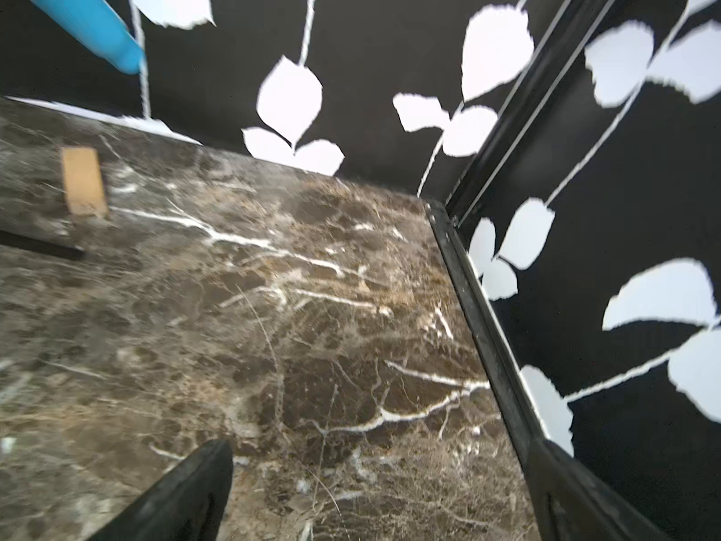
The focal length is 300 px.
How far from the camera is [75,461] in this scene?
0.182 meters

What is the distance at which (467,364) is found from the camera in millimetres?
314

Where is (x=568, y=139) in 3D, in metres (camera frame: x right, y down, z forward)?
(0.265, -0.154, 0.375)

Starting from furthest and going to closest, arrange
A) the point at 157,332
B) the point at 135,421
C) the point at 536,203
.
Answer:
the point at 536,203 → the point at 157,332 → the point at 135,421

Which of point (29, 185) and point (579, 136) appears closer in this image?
point (29, 185)

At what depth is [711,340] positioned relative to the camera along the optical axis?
230mm

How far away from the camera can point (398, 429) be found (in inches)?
9.82

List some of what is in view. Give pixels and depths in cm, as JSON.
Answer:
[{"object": "tan block", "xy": [82, 181], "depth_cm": 28.9}]

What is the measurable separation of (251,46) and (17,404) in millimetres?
356

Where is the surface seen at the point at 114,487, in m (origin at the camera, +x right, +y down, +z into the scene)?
(-0.142, 0.117, 0.179)

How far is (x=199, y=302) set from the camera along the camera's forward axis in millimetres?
266

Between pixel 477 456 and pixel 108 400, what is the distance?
0.281 metres

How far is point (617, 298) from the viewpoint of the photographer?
0.299 meters

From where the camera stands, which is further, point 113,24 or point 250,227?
point 250,227

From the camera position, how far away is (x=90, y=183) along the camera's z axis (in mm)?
290

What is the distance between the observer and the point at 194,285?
275 millimetres

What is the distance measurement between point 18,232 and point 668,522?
22.96 inches
